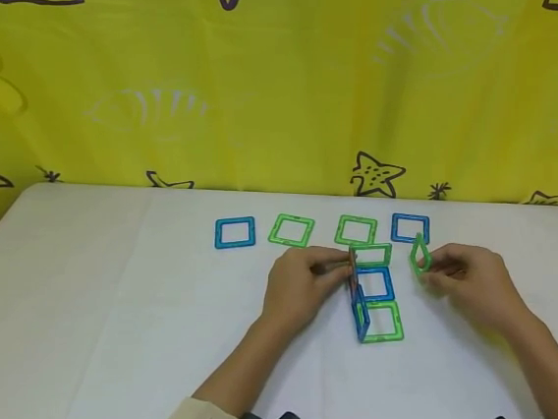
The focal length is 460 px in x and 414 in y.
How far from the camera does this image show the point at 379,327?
0.561 meters

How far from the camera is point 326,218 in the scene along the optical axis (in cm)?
68.2

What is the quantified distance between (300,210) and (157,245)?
0.204 metres

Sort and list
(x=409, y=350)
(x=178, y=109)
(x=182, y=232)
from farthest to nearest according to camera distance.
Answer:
1. (x=182, y=232)
2. (x=178, y=109)
3. (x=409, y=350)

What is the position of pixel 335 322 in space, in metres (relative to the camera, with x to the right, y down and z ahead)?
(0.070, 0.151, 0.571)

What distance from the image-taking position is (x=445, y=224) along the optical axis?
2.158 feet

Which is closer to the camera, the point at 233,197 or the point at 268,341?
the point at 268,341

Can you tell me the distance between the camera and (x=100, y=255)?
673 millimetres

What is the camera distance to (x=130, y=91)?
0.585m

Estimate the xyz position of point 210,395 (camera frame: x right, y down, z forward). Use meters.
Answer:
(-0.064, 0.200, 0.486)

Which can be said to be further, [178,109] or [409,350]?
[178,109]

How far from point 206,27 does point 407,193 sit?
383 millimetres

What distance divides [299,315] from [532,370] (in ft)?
0.802

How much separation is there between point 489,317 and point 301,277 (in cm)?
21.1

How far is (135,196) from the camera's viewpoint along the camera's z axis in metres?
0.751

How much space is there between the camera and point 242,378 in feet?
1.624

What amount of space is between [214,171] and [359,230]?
0.782 feet

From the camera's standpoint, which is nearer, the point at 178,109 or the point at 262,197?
the point at 178,109

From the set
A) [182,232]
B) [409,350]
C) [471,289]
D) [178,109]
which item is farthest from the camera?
[182,232]

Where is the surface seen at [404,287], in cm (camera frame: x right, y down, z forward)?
(16.2, 11.2, 59.1)

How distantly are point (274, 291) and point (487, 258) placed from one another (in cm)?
24.8

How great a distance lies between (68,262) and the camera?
2.191 ft

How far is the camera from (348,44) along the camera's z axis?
1.630 feet
